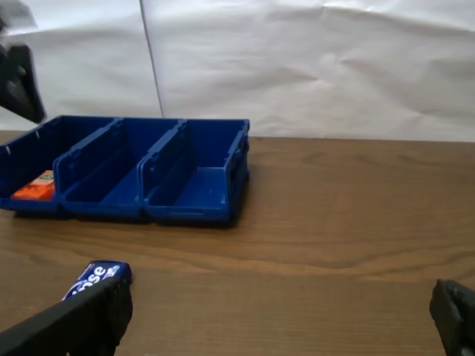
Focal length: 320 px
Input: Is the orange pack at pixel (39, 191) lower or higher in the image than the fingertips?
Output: Higher.
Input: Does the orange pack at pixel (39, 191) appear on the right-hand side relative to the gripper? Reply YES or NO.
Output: NO.
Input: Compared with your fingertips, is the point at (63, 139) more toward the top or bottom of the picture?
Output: Top.
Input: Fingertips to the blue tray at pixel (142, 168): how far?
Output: Roughly 0.291 metres.
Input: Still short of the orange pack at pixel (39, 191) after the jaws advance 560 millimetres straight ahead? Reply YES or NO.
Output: NO.
